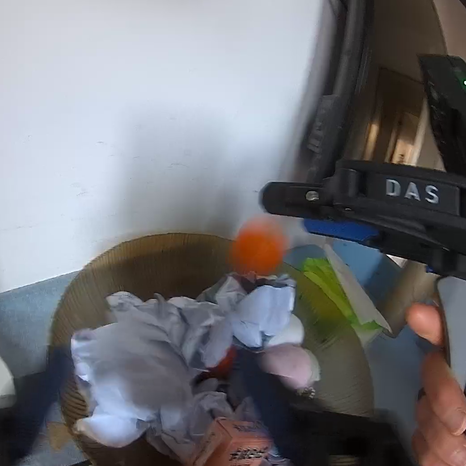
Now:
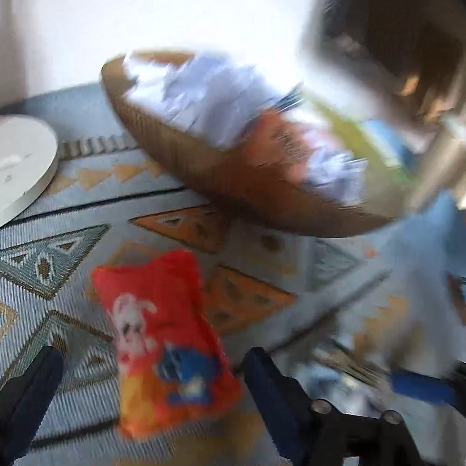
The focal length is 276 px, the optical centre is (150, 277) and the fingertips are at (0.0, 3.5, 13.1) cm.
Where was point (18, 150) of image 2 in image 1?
out of view
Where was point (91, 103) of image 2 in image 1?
[45, 313]
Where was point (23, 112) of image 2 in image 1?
out of view
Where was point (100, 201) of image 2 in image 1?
out of view
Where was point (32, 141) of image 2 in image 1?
out of view
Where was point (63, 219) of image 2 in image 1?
out of view
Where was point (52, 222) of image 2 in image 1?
out of view
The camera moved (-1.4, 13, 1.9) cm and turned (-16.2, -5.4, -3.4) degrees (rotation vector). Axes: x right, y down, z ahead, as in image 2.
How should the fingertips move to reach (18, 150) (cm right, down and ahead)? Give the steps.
Match in image 1: out of view, so can't triangulate
Depth by eye ~ 17.0 cm
Right of the camera ~ -9.7 cm
Down from the camera ~ -9.3 cm
Offset = (right, down, depth) - fingertips = (-9.7, -9.3, 17.0) - (0.0, 3.5, 13.1) = (-9.7, -12.8, 3.9) cm
Would the fingertips close on that exact spot? no
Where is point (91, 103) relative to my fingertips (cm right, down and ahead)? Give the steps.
Match in image 1: (45, 313)
Lens distortion: too large to triangulate
Depth by eye ~ 23.4 cm
Right of the camera ~ -6.0 cm
Down from the camera ~ -17.5 cm
Offset = (right, down, depth) - fingertips = (-6.0, -17.5, 23.4) - (0.0, 3.5, 13.1) = (-6.0, -21.0, 10.3) cm
Would the fingertips close on that exact spot? no
